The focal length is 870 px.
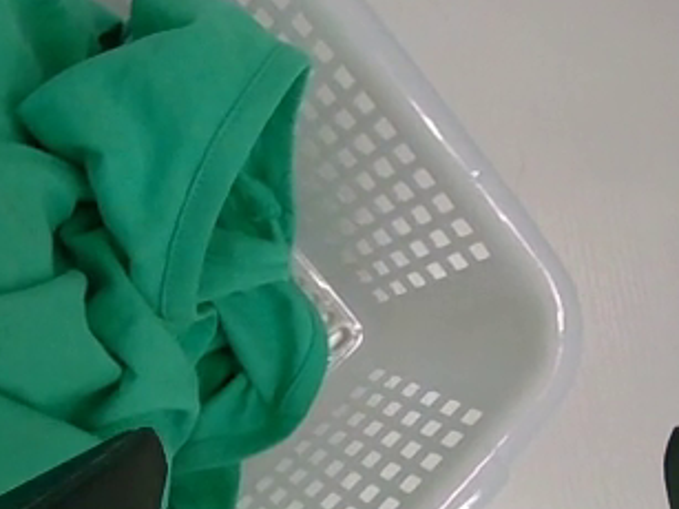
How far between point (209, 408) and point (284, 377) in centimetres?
2.9

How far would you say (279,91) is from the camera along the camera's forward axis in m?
0.264

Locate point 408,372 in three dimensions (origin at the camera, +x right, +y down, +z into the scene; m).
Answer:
(0.027, 0.046, 0.333)

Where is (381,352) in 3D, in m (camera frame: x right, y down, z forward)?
(0.018, 0.041, 0.355)

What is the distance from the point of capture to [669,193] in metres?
0.426

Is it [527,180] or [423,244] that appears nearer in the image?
[423,244]

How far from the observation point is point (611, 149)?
1.377 feet

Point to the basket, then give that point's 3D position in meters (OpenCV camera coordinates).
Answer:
(461, 242), at (0.042, -0.004, 0.297)

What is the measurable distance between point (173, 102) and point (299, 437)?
0.492 ft

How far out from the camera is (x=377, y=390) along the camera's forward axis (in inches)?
13.23

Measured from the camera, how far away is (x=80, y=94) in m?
0.244

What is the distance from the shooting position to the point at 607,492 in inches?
15.75

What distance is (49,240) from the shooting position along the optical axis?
0.234m

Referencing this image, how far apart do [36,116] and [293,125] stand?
85 millimetres

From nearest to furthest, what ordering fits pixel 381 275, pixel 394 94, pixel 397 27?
1. pixel 394 94
2. pixel 381 275
3. pixel 397 27

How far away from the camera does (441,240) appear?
11.98 inches

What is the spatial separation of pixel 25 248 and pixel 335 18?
117 mm

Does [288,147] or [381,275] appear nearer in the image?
[288,147]
